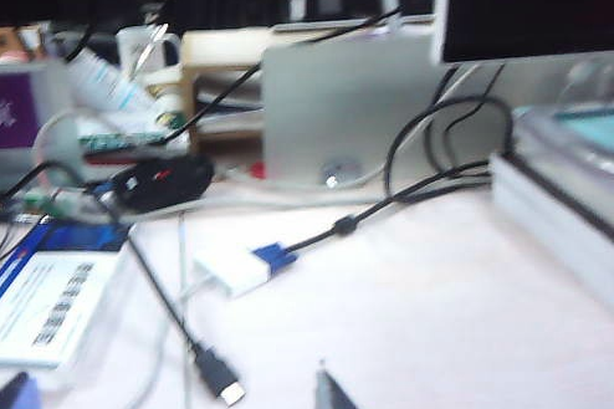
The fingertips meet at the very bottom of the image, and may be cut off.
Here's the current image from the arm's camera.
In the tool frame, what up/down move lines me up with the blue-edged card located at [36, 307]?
8.4 in down

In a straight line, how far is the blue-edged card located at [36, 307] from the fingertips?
13.8 in

